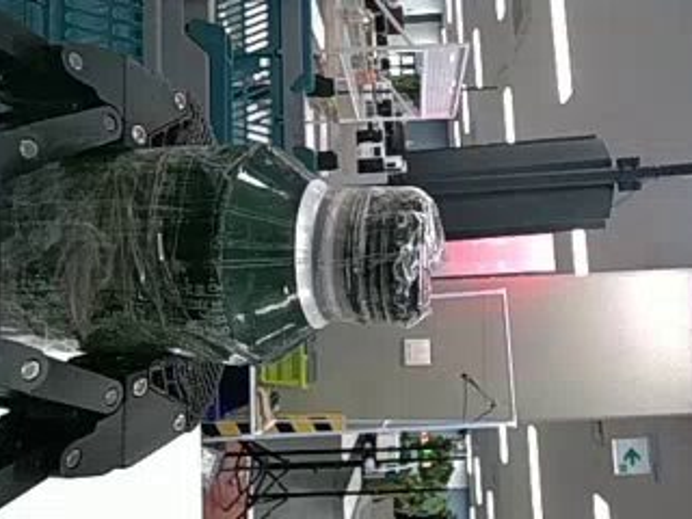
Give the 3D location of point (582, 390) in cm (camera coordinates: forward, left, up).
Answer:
(212.1, -112.2, -62.1)

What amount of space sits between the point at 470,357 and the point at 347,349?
1.975ft

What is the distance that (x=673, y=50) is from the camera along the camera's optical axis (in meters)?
2.490

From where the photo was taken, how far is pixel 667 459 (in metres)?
2.660

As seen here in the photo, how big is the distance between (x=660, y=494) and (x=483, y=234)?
2387 millimetres

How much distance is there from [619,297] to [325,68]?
1.740m

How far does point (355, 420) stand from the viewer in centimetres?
228.4

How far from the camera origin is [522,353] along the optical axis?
2.185 meters

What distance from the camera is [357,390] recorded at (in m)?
2.298

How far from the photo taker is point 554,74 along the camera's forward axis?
452.0 cm

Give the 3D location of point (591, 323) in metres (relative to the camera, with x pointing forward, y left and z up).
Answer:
(2.148, -1.179, -0.307)

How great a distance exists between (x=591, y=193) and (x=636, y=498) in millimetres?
2636

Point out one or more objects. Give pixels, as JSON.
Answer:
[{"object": "white neck ring", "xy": [305, 254]}, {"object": "bottle", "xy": [143, 254]}]

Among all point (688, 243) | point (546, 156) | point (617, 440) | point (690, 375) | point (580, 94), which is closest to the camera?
point (546, 156)

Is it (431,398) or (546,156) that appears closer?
(546,156)

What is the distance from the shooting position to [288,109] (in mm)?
636

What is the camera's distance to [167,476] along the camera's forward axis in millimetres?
715
